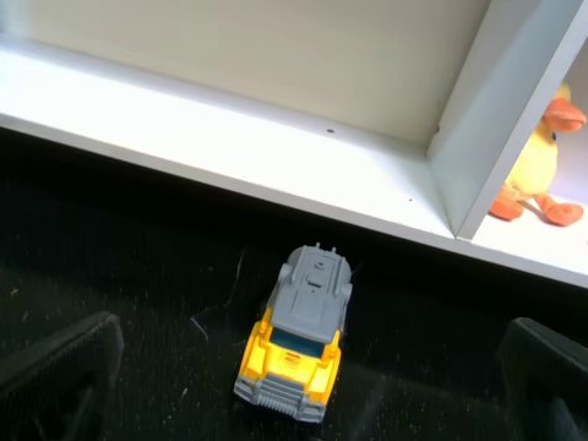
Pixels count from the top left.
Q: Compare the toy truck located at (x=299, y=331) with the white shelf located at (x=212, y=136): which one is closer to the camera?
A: The toy truck
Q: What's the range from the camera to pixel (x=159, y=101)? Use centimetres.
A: 39.5 centimetres
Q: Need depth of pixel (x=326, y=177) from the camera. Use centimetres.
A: 33.8 centimetres
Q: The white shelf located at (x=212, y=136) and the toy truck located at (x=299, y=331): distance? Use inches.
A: 8.1 inches
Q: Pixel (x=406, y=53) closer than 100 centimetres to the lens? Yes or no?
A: Yes
